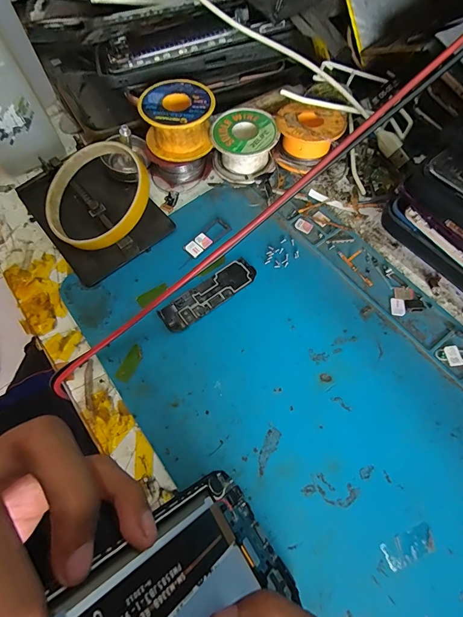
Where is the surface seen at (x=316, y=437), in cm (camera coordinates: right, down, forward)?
(4.9, 7.4, 19.3)

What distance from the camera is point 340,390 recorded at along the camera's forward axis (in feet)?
0.668

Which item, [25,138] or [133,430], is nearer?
[133,430]

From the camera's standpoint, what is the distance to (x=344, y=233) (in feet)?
0.825

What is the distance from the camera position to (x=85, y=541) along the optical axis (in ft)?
0.325

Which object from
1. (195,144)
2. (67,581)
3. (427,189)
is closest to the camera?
(67,581)

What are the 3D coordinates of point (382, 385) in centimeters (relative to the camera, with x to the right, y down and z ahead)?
(9.2, 4.7, 20.3)

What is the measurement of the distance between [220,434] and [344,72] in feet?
0.992

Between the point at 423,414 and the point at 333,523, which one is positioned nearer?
the point at 333,523

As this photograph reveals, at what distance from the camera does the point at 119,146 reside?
25.1 centimetres

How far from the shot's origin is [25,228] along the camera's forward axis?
0.264m

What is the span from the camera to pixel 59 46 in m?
0.314

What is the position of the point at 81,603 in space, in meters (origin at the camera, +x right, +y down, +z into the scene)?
(-0.044, 0.086, 0.098)

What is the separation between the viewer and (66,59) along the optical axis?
0.318 metres

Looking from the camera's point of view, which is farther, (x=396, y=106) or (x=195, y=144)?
(x=195, y=144)

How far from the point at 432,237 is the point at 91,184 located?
0.853 feet

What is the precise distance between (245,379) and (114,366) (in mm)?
84

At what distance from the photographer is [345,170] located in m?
0.277

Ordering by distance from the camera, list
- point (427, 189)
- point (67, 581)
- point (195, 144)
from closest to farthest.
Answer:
point (67, 581), point (427, 189), point (195, 144)

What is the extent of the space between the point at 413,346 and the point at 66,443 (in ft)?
0.654

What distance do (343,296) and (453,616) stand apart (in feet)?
0.566

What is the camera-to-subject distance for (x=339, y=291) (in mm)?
232

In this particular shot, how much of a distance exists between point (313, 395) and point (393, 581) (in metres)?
0.095
